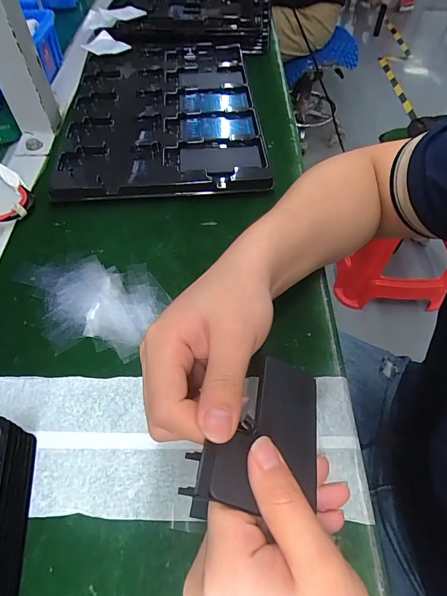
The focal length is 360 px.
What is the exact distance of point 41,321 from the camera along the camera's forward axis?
11.69 inches

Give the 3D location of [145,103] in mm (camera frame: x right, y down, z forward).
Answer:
(-100, -249, 460)

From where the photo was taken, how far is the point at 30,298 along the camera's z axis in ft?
1.012

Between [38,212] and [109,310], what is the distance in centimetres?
14.3

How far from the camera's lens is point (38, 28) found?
472 mm

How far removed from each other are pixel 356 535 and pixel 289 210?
0.694 feet

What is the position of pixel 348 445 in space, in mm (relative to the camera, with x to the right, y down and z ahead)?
(84, 99, 242)

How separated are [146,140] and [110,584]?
386mm

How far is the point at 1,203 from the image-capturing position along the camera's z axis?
0.379 metres

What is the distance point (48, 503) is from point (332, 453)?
7.24 inches

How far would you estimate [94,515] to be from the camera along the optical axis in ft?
0.722

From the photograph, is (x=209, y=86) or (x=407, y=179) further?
(x=209, y=86)

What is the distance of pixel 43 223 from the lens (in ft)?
1.167

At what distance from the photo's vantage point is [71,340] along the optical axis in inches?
11.23

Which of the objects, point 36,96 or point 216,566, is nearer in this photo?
point 216,566

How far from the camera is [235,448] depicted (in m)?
0.162

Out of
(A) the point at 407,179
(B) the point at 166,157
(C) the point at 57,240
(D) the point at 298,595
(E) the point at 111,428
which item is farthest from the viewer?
(B) the point at 166,157

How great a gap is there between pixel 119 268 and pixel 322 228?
0.181 metres

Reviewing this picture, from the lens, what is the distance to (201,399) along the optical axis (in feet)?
0.531

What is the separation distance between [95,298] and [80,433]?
0.110 metres

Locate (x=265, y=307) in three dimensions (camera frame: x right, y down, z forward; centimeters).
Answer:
(2.2, 0.5, 19.0)

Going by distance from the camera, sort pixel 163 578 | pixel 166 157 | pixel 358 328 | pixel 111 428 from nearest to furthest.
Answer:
1. pixel 163 578
2. pixel 111 428
3. pixel 166 157
4. pixel 358 328

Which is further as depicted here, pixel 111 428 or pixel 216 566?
pixel 111 428
